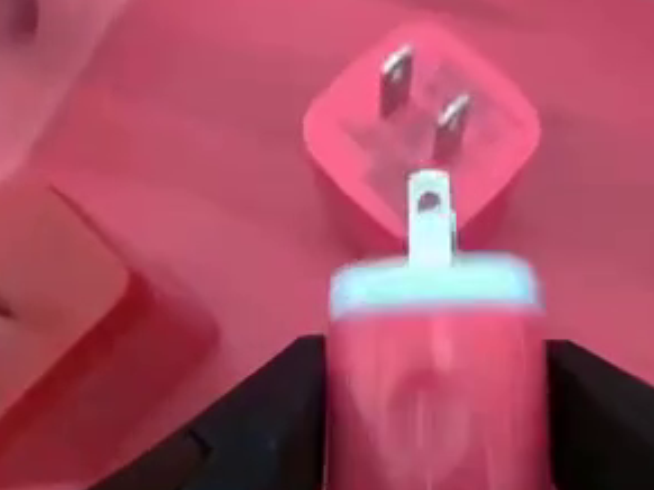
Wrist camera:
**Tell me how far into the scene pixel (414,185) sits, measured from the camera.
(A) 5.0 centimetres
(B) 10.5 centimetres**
(B)

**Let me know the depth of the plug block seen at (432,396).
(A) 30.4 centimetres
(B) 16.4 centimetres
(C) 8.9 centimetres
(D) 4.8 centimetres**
(C)

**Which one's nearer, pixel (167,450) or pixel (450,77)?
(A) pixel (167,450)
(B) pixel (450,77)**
(A)

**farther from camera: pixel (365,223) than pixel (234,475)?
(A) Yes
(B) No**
(A)

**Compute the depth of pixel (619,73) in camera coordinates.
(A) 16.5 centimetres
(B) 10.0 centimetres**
(A)

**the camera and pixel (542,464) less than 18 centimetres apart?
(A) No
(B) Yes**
(B)

